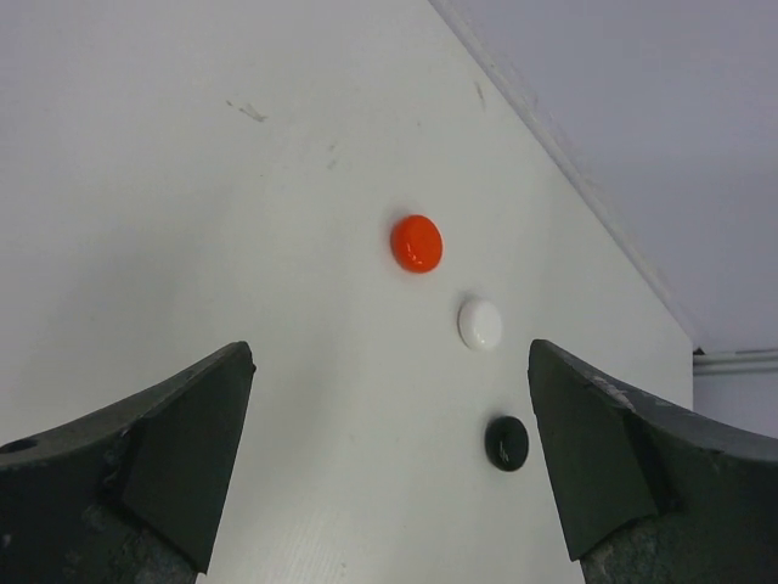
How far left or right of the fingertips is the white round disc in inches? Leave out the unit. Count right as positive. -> 3.1
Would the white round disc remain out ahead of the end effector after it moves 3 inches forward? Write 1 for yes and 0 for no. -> 1
